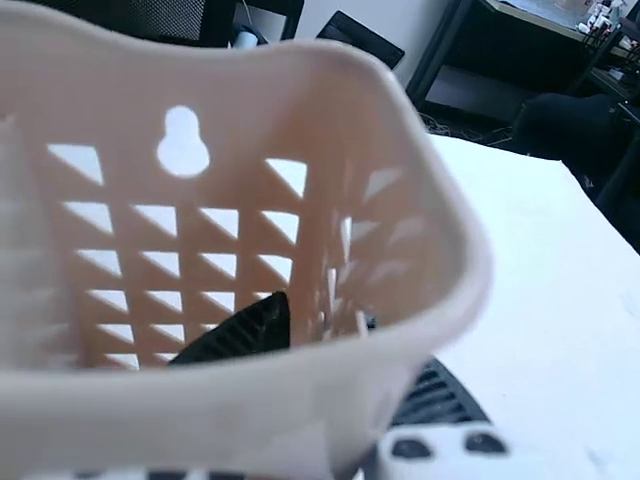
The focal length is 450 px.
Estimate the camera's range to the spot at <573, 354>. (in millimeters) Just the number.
297
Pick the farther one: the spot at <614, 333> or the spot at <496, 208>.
spot at <496, 208>
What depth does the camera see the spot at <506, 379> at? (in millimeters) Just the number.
270
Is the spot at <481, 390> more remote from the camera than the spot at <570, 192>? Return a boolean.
false
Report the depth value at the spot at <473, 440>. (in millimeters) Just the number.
76
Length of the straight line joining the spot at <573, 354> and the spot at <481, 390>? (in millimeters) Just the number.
84
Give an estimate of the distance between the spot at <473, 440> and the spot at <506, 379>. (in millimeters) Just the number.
219
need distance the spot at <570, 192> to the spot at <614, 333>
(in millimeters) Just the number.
162
